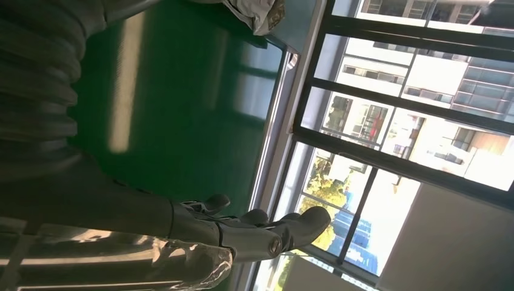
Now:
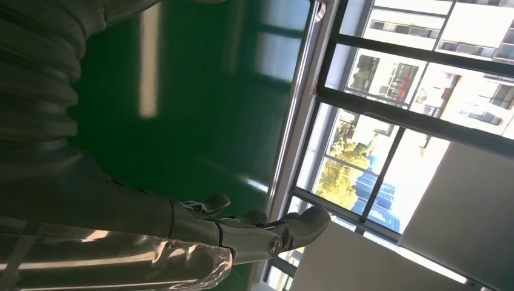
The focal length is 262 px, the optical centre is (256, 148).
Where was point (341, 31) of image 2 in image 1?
[316, 75]
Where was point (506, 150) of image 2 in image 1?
[470, 189]
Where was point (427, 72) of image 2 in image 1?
[396, 114]
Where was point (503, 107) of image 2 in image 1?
[463, 148]
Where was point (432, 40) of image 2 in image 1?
[398, 85]
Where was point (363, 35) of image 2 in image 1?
[336, 79]
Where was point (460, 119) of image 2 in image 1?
[427, 159]
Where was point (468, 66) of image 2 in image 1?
[430, 112]
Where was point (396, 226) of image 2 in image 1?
[373, 266]
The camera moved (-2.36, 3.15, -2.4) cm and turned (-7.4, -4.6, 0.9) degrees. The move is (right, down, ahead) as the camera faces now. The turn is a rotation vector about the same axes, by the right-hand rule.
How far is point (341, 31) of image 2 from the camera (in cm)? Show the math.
In image 1: (316, 75)
Lens distortion: small
Corrected for the turn = (316, 75) rotated by (7.4, 4.6, -0.9) degrees = (341, 34)
Parallax in y = 34 - 31 = 3 px, too small to triangulate
Depth by eye ~ 318.9 cm
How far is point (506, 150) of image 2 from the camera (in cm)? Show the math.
In image 1: (470, 189)
Lens distortion: small
Corrected for the turn = (470, 189) rotated by (7.4, 4.6, -0.9) degrees = (505, 153)
Parallax in y = 153 - 150 = 3 px, too small to triangulate
Depth by eye ~ 240.4 cm
